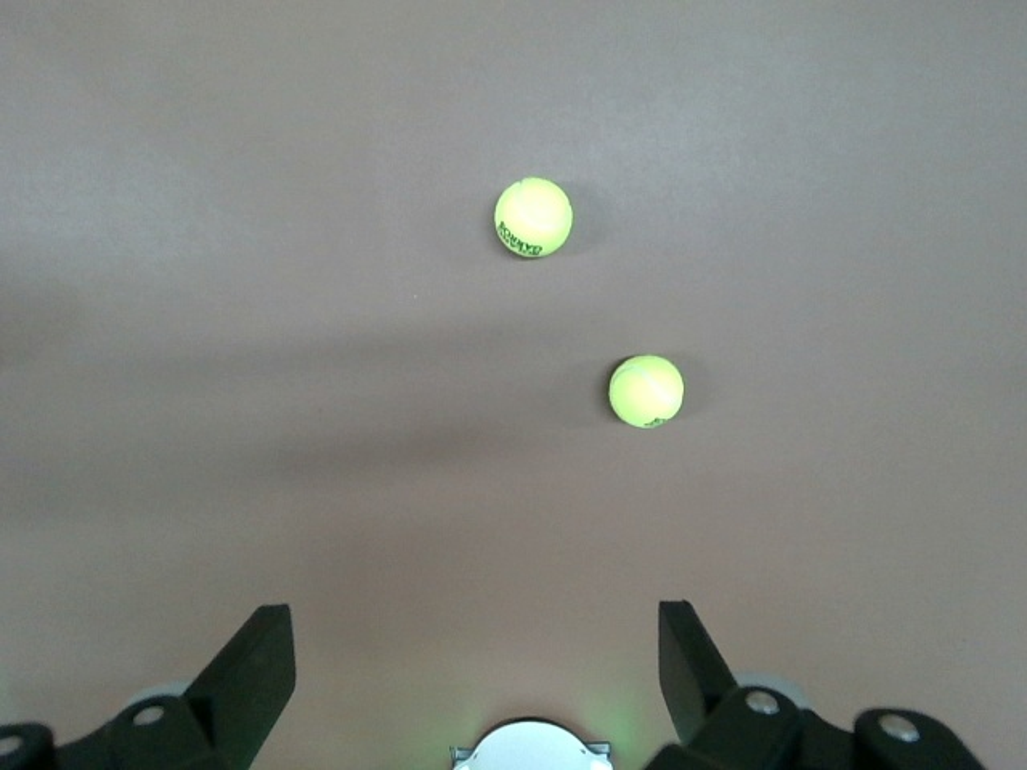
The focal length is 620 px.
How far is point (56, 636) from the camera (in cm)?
70.8
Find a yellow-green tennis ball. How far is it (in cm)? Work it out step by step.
Position in the image: (533, 209)
Edges: (533, 178), (533, 257)
Size in the image = 257 - 178 = 79 px
Real size: about 6.6 cm
Distance from the camera = focal length * real size / size in the image = 620 * 6.6 / 79 = 51.8 cm
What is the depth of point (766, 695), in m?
0.105
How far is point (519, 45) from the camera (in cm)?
54.3
